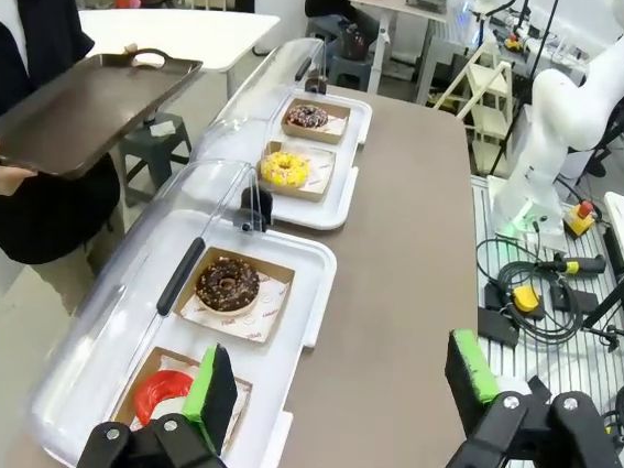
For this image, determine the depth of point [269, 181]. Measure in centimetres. 72.5 cm
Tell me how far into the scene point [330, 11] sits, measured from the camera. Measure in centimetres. 250.4 cm
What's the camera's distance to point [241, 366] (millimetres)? 511 mm
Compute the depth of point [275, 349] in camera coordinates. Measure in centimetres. 53.2 cm
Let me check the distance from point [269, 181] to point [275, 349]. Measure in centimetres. 32.2 cm
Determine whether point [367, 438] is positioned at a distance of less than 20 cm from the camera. No
